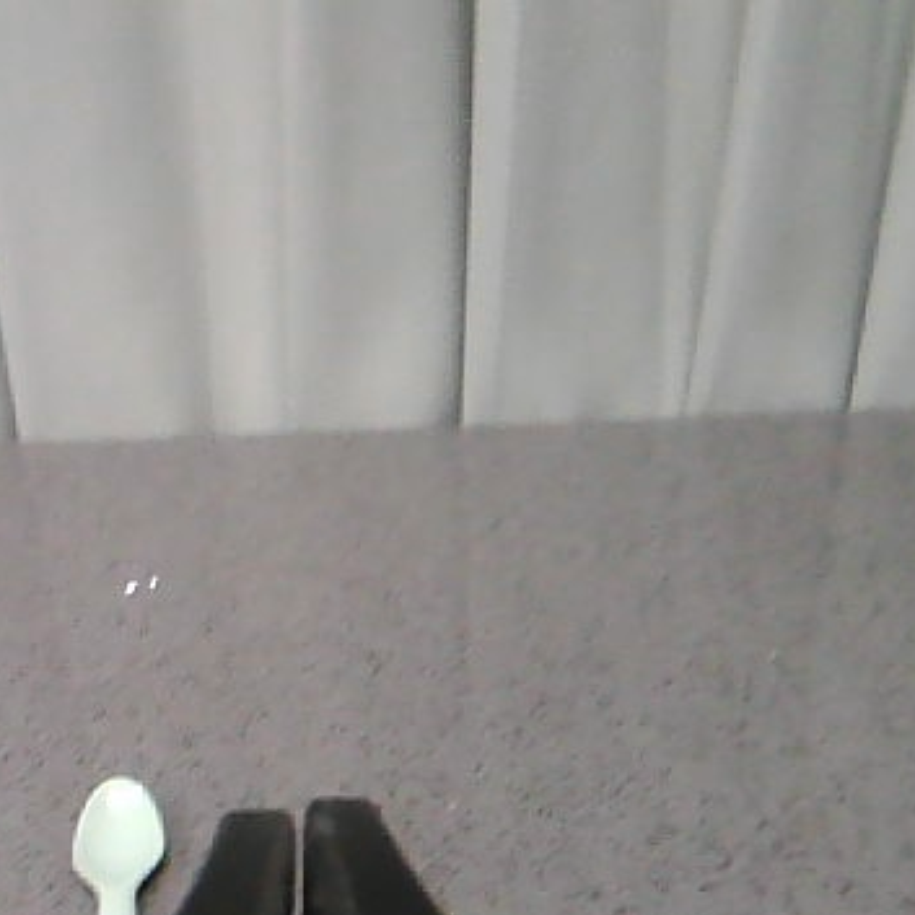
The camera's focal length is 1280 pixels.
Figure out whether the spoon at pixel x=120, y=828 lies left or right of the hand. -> left
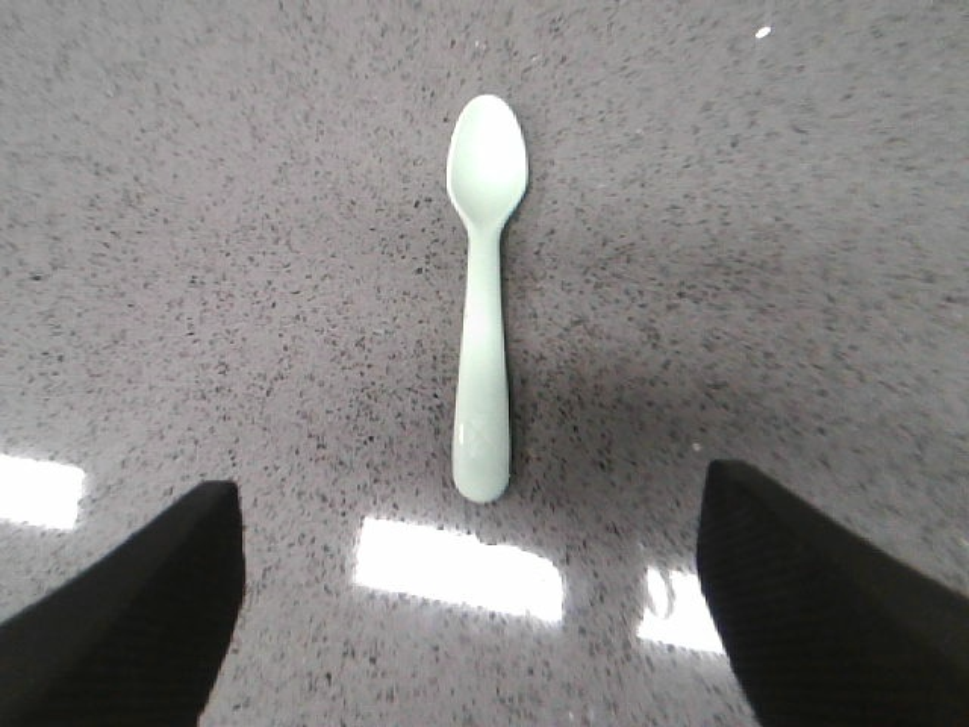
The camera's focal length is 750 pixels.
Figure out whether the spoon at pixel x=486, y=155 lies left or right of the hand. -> right
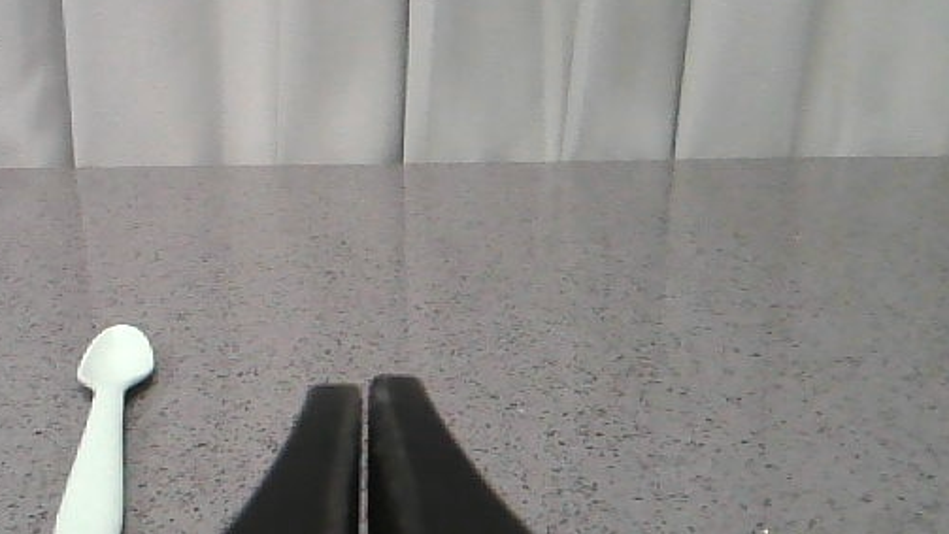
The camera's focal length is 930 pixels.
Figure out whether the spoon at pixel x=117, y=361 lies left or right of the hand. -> left
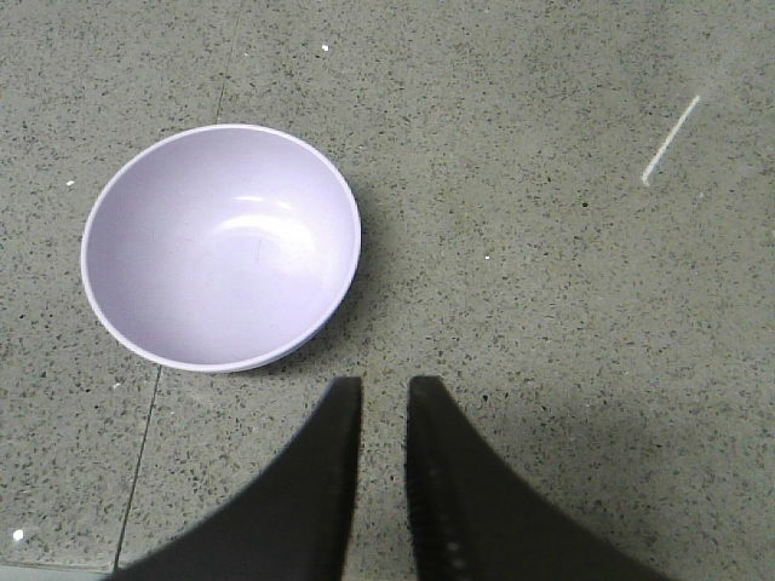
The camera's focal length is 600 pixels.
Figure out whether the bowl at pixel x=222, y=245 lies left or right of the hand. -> left
